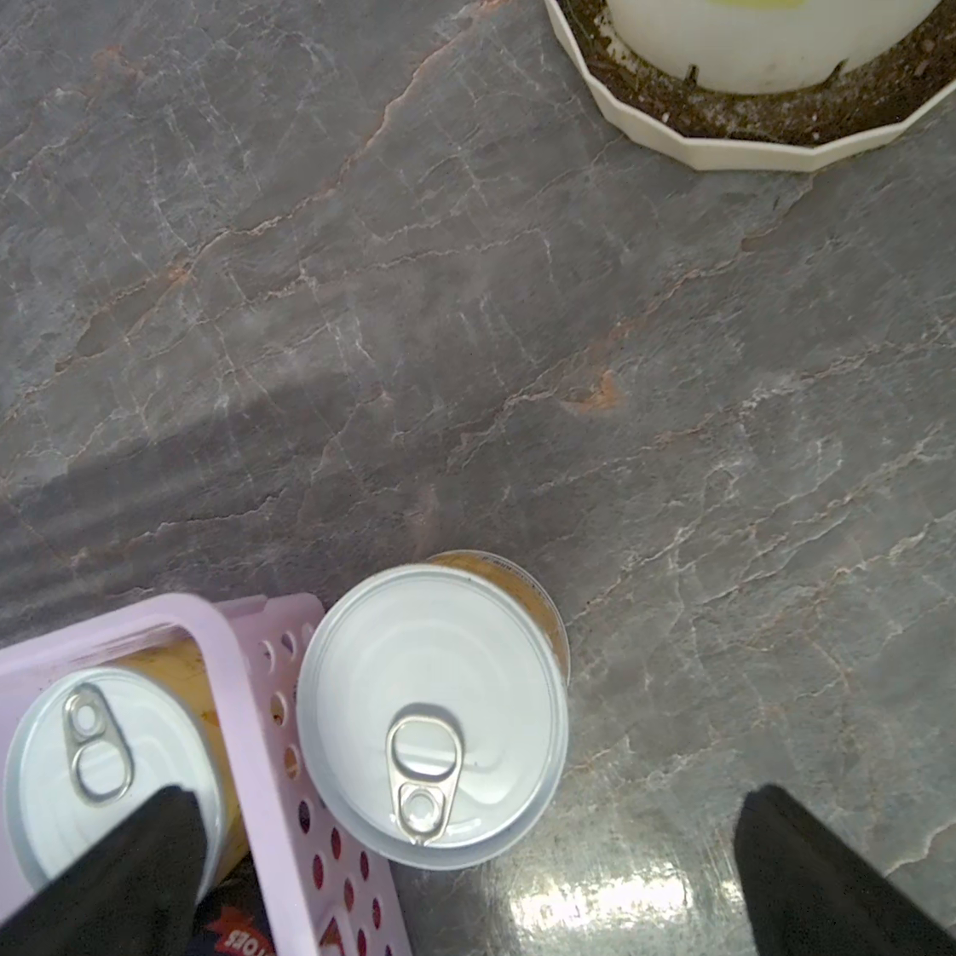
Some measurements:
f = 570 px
Measured across, the white-topped can at (x=434, y=672) comes to 7.3 cm.
